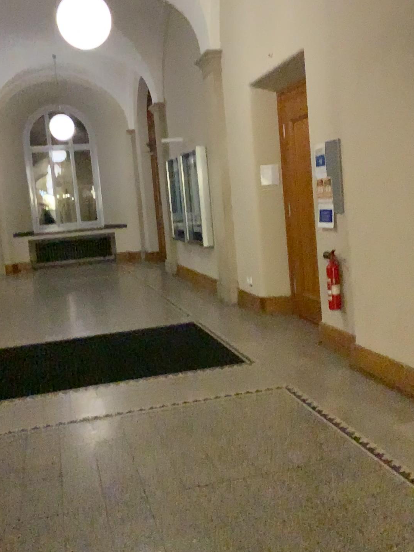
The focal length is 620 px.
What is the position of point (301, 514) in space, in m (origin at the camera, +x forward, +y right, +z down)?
(2.77, 0.42, 1.05)

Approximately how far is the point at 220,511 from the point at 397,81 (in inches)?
108

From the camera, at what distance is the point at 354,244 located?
4.69 metres

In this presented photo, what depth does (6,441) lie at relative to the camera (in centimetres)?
385

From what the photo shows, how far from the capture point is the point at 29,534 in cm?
277

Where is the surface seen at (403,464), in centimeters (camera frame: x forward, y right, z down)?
(317, 99, 95)

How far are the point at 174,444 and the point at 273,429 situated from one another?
601 millimetres

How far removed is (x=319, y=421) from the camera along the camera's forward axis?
3842 millimetres

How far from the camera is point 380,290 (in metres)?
4.43

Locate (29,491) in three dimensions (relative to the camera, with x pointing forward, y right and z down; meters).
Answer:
(3.18, -0.90, 1.09)

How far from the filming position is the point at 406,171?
3.91 m

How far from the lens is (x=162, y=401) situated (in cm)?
445

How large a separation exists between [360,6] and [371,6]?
16 centimetres

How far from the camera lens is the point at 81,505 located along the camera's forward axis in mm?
2995

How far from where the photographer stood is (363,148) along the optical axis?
174 inches
